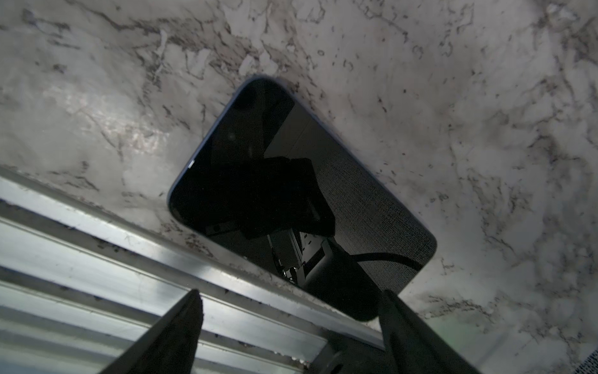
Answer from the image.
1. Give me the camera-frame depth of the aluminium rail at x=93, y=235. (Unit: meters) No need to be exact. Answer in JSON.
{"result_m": 0.10}
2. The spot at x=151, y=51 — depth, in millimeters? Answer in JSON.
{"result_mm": 80}
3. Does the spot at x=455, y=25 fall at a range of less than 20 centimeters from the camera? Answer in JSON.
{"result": true}
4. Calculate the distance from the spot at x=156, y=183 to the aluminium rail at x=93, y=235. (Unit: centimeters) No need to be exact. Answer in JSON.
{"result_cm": 4}
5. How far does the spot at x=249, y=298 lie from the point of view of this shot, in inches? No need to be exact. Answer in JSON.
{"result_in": 5}
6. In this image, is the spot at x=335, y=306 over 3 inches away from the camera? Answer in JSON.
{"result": true}
